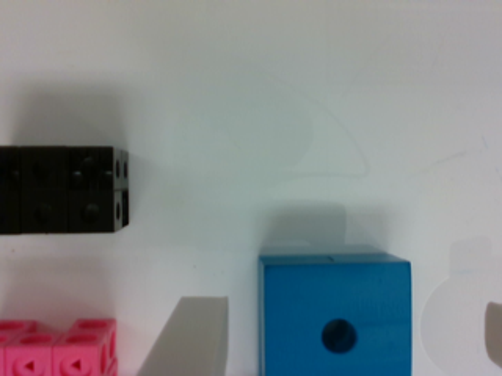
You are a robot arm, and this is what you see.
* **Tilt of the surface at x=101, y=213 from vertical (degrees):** 84
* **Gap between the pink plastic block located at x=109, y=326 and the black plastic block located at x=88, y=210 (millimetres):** 49
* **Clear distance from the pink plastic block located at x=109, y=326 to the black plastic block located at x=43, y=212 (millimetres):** 50
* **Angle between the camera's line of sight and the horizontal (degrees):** 85
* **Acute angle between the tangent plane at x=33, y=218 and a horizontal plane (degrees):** 5
